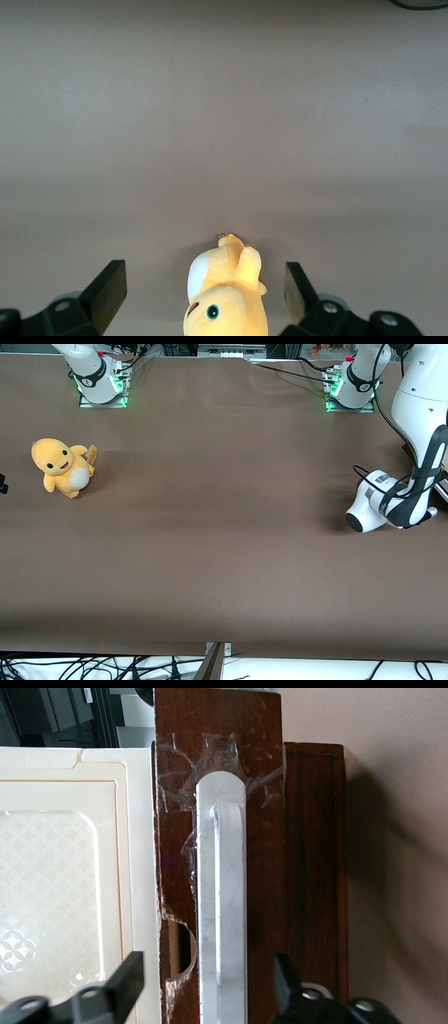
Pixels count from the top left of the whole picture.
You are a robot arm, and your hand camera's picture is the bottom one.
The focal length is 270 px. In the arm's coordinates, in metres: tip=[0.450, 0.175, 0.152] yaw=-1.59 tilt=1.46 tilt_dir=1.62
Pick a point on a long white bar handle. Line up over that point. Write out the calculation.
Long white bar handle: pixel (222, 897)
Going straight down, the gripper lands at: (206, 947)
Error right in the image: about 0.017 m
Error up in the image: about 0.037 m
Image right, in the arm's axes = (cos(yaw), sin(yaw)) = (cos(-1.59), sin(-1.59)) = (-0.019, -1.000)
Image up, in the arm's axes = (-sin(yaw), cos(yaw)) = (1.000, -0.019)
Move = error right * image right + error up * image up = 0.017 * (-0.019, -1.000) + 0.037 * (1.000, -0.019) = (0.037, -0.018) m
Goal = tip + move = (0.450, 0.175) + (0.037, -0.018) = (0.487, 0.157) m
Distance to move = sqrt(0.037^2 + (-0.018)^2) = 0.041 m
Already lined up (within 0.02 m)? 0.041 >= 0.02, so no
